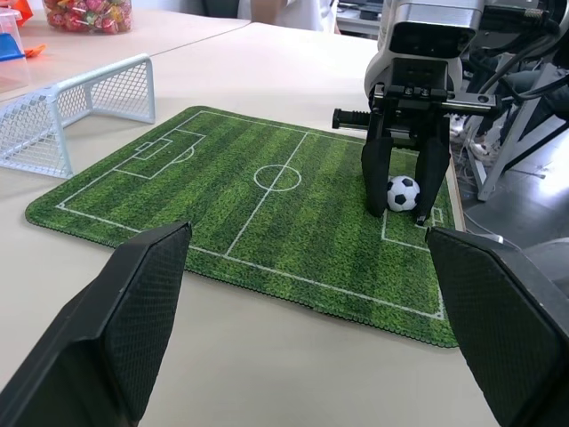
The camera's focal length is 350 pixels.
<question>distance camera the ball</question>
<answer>Roughly 21.4 centimetres from the viewpoint.</answer>
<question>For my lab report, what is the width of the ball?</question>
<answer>roughly 1.9 centimetres</answer>
